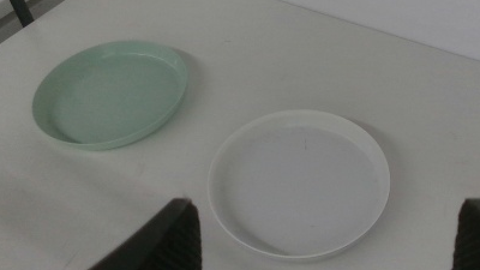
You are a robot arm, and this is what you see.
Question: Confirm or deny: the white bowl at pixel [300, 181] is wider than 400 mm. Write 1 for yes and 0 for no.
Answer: 0

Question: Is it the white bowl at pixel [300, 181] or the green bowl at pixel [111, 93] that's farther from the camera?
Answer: The green bowl.

